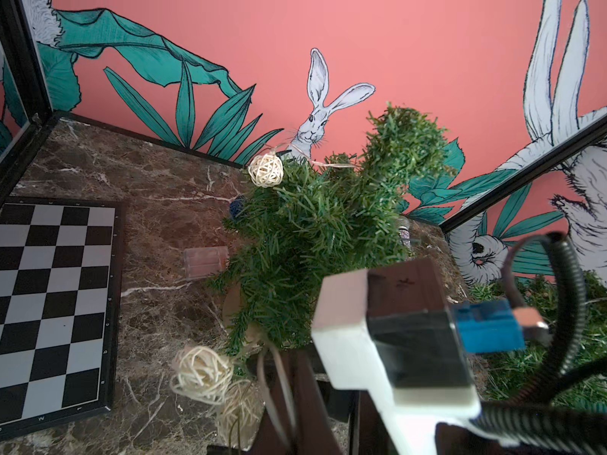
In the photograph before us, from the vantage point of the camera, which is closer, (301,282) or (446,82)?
(301,282)

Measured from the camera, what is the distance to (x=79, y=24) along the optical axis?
390 mm

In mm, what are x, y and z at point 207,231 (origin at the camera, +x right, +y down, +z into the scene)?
(-191, 7, 497)

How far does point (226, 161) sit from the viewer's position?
634mm

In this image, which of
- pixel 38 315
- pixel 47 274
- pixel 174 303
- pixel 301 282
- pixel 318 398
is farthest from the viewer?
pixel 174 303

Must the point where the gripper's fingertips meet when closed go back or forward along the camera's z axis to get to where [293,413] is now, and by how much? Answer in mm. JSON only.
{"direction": "back", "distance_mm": 29}

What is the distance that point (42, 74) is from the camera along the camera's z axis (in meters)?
0.435

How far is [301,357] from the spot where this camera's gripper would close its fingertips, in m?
0.009

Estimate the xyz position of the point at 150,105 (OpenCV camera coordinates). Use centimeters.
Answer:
(-31.9, -23.8, 51.0)

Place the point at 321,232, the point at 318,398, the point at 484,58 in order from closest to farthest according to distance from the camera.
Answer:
the point at 318,398, the point at 321,232, the point at 484,58

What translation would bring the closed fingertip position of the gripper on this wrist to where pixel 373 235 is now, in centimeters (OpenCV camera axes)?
(6.1, -4.2, 11.7)

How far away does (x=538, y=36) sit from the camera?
0.516m

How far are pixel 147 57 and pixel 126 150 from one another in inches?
6.74

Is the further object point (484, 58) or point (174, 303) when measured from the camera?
point (484, 58)

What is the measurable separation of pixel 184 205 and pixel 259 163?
338mm

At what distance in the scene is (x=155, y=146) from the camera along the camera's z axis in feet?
1.758

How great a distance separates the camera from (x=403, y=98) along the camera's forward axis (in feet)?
1.914

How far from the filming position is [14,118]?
0.438 metres

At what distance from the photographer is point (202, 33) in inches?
16.85

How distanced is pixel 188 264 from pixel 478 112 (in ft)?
2.415

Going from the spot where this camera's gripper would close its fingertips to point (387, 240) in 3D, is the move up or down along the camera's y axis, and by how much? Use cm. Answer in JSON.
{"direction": "up", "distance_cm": 3.9}

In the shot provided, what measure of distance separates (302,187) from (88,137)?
49.8 centimetres

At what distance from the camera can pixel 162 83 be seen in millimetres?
481

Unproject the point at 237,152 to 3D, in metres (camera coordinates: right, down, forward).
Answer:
(-0.168, -0.178, 0.634)

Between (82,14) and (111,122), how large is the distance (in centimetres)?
19.0

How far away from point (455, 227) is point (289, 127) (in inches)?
29.34

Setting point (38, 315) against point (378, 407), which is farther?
point (38, 315)
